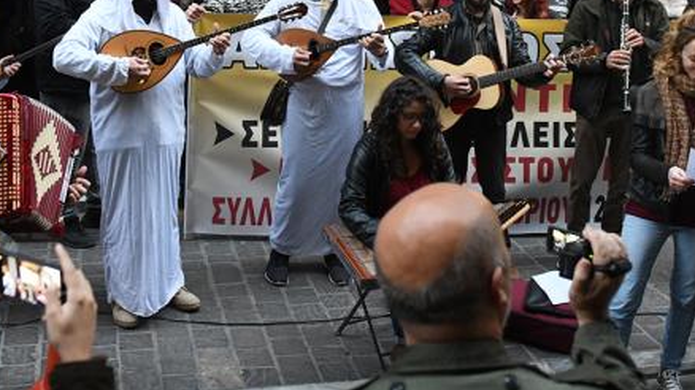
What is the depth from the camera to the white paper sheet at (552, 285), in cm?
391.6
